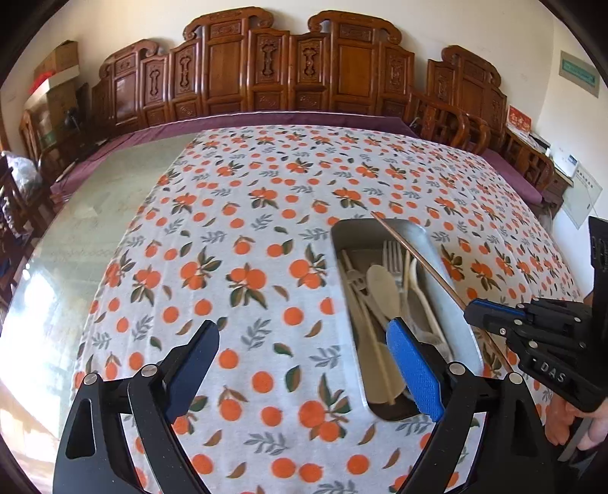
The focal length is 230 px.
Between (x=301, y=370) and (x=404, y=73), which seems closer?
(x=301, y=370)

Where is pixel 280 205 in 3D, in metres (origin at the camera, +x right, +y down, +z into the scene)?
(-0.036, -0.082, 0.354)

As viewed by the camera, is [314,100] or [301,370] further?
[314,100]

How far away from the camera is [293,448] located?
155 mm

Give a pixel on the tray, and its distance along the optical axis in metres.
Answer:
(415,240), 0.271 metres

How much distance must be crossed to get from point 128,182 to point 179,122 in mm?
887

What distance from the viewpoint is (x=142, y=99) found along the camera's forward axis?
93.1cm

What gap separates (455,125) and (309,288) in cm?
95.9

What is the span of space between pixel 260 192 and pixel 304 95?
1011mm

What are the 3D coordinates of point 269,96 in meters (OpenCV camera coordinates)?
(-0.182, -0.873, 1.029)

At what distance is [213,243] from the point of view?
0.985ft

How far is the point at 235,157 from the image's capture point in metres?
0.46

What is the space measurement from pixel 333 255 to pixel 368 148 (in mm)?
424

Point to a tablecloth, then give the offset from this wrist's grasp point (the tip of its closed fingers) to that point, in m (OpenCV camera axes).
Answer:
(243, 266), offset (-0.074, -0.025, 0.147)

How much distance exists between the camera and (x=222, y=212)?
0.34 metres

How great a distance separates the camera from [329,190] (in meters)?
0.39

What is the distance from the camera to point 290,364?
0.679 feet

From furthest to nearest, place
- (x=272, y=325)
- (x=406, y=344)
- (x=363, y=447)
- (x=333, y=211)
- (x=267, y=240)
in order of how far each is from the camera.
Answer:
(x=333, y=211), (x=267, y=240), (x=272, y=325), (x=363, y=447), (x=406, y=344)

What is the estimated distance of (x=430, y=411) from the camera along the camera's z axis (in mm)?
62
